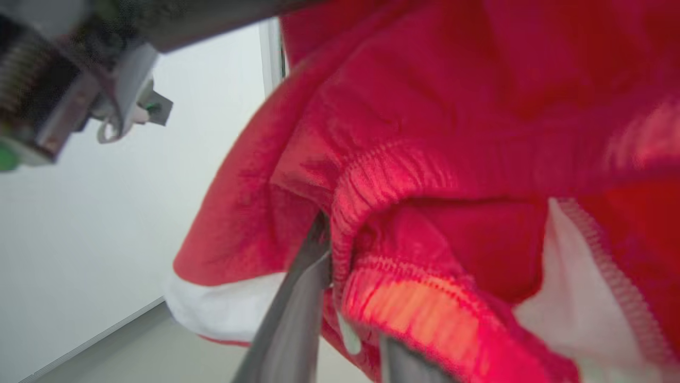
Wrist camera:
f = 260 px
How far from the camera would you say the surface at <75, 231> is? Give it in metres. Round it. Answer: Maybe 0.44m.
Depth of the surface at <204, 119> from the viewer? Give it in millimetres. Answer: 576mm, roughly.
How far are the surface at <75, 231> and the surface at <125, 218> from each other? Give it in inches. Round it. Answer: Just about 3in.
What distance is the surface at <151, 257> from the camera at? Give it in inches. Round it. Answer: That's 22in.
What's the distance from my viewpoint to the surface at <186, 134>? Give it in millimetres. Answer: Looks like 558mm.
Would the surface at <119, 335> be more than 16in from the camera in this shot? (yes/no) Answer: yes
